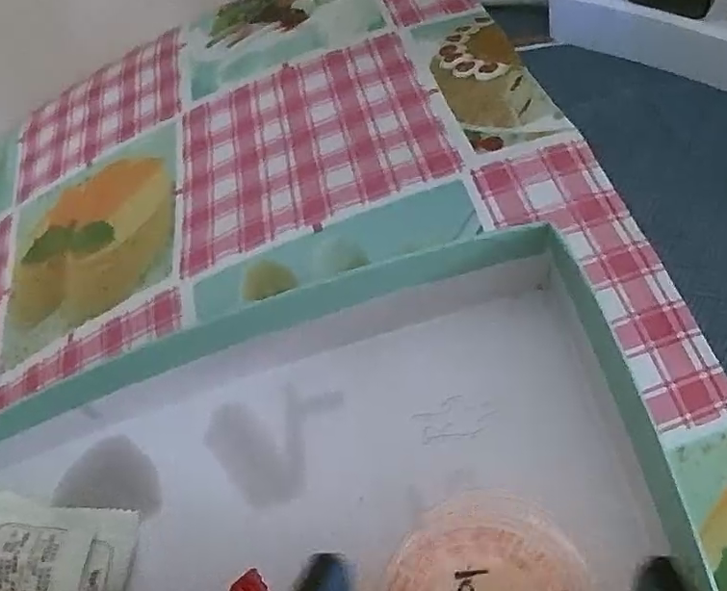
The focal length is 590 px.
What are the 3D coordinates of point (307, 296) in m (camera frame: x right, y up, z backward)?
(-0.017, 0.000, -0.180)

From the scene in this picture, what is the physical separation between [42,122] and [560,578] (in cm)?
40.2

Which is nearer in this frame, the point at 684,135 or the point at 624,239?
the point at 624,239

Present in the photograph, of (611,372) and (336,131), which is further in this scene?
(336,131)

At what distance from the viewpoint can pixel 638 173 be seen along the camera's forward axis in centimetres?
20.8

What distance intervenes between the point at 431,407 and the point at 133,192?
20.3cm

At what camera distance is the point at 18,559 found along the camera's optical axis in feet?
0.515

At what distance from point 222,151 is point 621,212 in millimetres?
187

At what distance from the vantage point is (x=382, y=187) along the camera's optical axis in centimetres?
23.6

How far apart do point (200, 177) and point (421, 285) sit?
5.81 inches

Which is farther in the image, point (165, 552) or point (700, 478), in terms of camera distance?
point (165, 552)

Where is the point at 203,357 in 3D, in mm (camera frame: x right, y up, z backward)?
(-54, -19, -194)

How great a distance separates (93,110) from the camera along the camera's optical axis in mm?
338

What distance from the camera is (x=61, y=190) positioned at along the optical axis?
313 mm

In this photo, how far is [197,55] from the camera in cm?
33.4

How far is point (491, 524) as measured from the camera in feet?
0.374

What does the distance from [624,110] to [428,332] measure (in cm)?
13.6

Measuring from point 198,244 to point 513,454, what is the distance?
16.1 centimetres

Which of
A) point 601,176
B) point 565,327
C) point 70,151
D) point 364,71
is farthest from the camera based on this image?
point 70,151

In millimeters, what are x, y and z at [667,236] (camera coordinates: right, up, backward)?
(105, 24, -189)

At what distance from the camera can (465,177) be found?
22.7 centimetres

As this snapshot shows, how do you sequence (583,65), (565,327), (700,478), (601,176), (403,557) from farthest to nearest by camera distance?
(583,65), (601,176), (565,327), (700,478), (403,557)

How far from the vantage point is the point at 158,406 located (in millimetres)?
205
